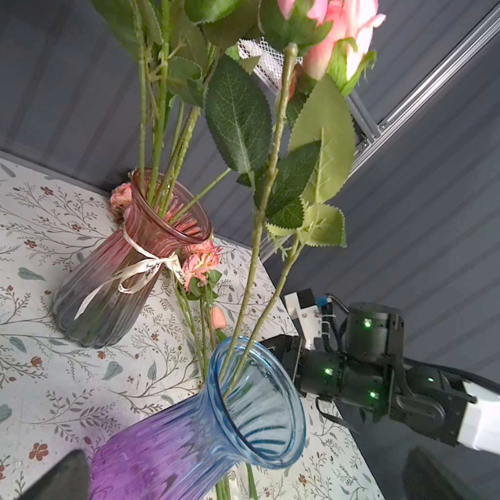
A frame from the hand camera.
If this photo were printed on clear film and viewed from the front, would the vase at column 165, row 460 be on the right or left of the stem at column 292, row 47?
Left.
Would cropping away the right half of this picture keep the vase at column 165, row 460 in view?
Yes.
